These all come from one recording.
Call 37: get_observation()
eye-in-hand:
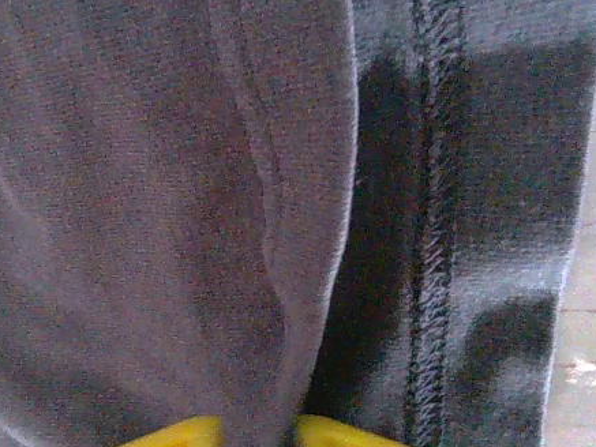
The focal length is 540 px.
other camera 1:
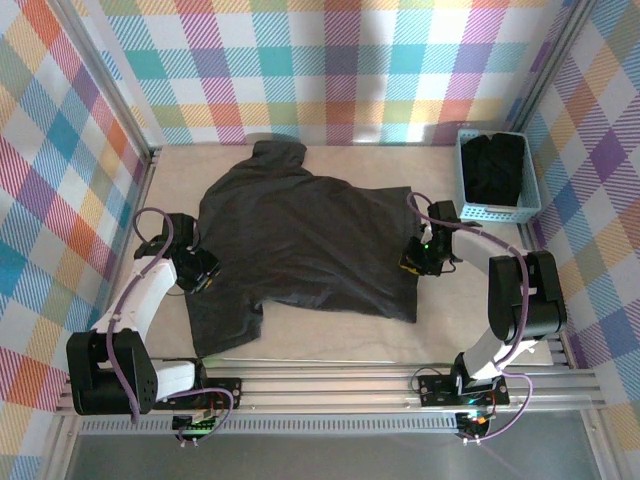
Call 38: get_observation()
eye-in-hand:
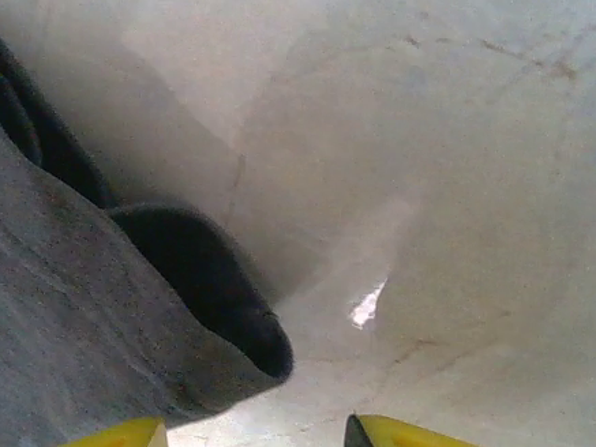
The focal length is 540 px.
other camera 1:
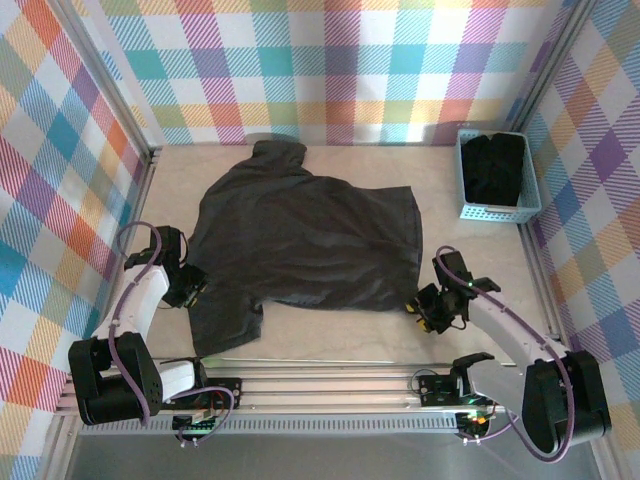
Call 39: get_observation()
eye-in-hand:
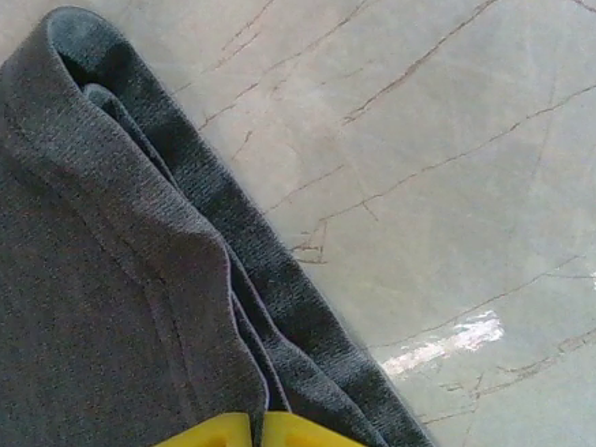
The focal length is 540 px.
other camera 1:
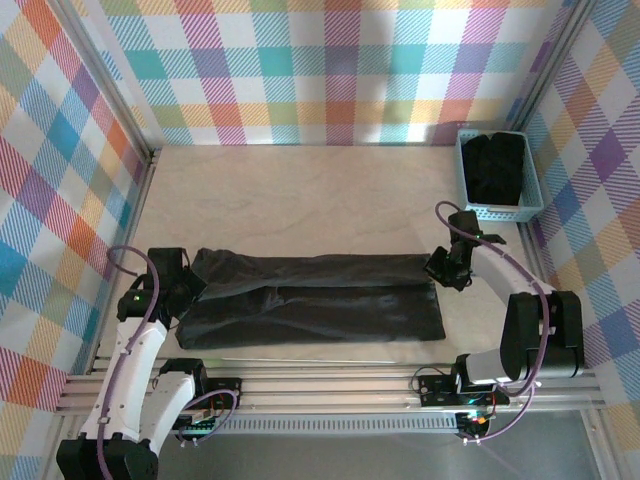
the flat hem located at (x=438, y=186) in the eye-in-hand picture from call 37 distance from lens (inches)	3.1
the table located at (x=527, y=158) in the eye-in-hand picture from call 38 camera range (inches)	2.9
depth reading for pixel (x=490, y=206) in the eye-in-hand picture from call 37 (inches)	3.1
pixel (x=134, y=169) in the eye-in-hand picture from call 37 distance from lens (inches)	3.7
